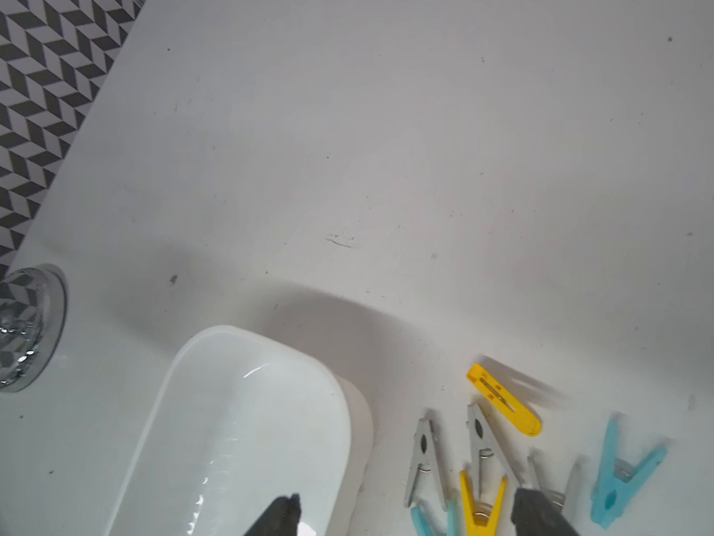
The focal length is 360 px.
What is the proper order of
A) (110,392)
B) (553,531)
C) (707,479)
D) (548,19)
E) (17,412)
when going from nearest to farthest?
(553,531) → (707,479) → (548,19) → (110,392) → (17,412)

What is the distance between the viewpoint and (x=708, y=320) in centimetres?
21.1

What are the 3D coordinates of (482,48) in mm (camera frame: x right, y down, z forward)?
(114, -183, 334)

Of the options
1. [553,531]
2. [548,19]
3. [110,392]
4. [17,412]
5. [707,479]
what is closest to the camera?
[553,531]

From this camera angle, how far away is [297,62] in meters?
0.415

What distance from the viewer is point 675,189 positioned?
0.790 feet

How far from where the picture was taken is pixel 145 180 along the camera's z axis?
44.8 cm

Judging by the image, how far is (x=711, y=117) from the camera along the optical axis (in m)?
0.248

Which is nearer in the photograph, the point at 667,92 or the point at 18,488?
the point at 667,92

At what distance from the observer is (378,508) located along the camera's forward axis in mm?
241

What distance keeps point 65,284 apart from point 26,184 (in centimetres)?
19.6

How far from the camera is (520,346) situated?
9.58 inches

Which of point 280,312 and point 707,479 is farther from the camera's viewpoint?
point 280,312

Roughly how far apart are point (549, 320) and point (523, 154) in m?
0.126

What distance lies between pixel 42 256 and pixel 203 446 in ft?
1.187

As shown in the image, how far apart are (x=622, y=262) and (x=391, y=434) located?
7.68 inches

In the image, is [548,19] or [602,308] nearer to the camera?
[602,308]

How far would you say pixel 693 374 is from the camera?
0.673 ft

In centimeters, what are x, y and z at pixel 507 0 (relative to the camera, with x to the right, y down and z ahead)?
(13.8, -22.7, 34.1)

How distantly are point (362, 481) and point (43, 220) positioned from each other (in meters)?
0.537

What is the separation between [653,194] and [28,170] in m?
0.735

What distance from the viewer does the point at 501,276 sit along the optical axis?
263 mm

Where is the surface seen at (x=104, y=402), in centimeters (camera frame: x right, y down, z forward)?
(-25.5, 12.8, 36.4)
